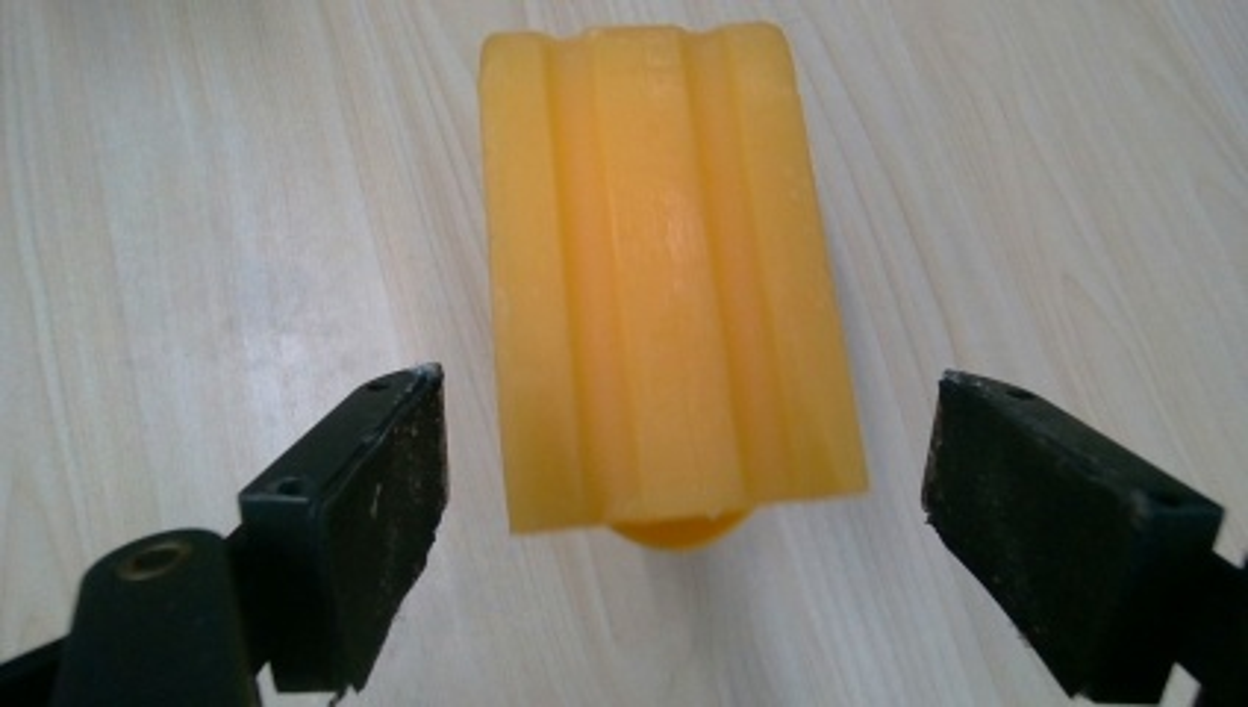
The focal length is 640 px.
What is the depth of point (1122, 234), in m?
0.235
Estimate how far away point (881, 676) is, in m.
0.199
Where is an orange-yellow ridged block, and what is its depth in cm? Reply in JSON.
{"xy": [678, 419], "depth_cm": 12.4}
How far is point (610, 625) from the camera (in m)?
0.197
